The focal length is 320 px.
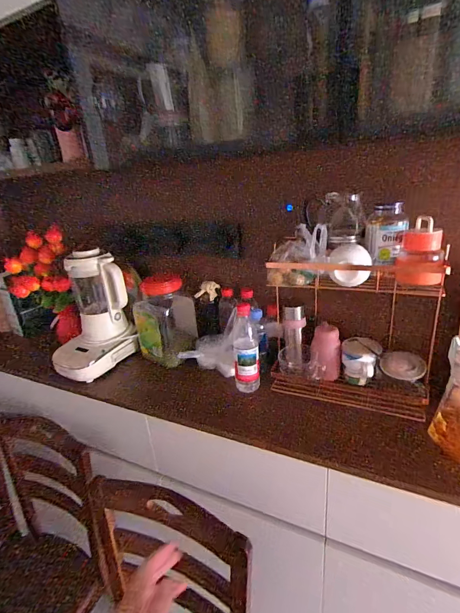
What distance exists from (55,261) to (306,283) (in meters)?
0.89

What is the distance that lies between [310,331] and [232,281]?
0.26m

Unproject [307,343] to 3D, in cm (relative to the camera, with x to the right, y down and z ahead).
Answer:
(20.6, 9.7, 85.6)

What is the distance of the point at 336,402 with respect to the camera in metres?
0.83

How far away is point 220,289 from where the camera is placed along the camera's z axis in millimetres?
937

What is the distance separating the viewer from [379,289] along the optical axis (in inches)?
30.34

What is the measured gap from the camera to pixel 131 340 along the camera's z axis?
1.01m

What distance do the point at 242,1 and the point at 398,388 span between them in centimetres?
86.3

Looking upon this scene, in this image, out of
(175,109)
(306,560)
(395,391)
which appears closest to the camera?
(175,109)

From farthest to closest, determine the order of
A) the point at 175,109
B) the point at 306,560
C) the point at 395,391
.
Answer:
the point at 306,560, the point at 395,391, the point at 175,109

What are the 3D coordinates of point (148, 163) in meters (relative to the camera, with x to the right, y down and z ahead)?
(-0.199, -0.348, 0.786)

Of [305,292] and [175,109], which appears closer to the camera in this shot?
[175,109]

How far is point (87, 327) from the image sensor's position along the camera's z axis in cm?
102.8

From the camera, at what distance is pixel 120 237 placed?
892mm

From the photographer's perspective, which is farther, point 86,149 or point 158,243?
point 158,243

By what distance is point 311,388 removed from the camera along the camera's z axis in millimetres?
849

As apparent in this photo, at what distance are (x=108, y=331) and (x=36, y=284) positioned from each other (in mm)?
334

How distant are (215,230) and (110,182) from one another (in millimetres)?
289

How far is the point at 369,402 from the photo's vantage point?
795 millimetres

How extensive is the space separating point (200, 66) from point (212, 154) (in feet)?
0.59

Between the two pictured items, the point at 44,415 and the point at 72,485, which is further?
the point at 72,485

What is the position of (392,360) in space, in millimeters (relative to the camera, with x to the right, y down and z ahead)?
(389, 129, 773)

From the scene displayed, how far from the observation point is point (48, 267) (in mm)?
1110
